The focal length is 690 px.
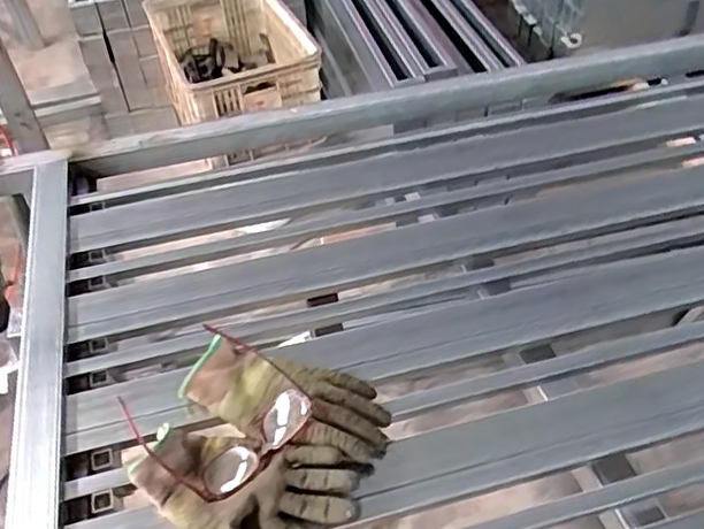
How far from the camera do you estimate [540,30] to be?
8.544ft

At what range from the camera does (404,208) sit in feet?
3.38

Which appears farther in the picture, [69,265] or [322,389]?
[69,265]

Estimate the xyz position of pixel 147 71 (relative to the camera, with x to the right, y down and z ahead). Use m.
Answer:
(-0.692, -0.653, 2.328)

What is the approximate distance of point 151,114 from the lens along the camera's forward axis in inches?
98.88

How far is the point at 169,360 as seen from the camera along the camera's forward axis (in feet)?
2.83

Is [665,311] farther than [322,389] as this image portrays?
Yes

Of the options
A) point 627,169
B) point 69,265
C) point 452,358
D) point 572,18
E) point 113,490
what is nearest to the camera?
point 113,490

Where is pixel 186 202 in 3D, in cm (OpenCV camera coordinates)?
(-25.4, -9.5, 105.8)

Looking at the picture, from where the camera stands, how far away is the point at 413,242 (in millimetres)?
964

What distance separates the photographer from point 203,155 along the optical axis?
1.19 metres

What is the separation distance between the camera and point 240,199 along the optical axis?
3.439 feet

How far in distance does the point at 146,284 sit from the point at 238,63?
4.574ft

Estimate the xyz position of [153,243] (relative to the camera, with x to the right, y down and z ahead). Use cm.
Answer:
(-28.9, -3.1, 100.0)

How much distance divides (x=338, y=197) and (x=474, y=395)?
1.301ft

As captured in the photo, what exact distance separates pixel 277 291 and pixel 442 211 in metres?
0.28

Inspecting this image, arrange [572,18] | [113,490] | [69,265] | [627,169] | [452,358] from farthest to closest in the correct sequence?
[572,18] > [627,169] > [69,265] > [452,358] > [113,490]

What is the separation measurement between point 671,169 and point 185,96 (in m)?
1.13

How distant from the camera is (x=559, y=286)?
36.10 inches

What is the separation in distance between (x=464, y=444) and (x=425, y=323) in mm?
180

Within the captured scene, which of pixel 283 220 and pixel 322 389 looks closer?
pixel 322 389

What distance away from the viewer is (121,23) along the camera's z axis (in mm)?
2137

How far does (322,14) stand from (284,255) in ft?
5.24
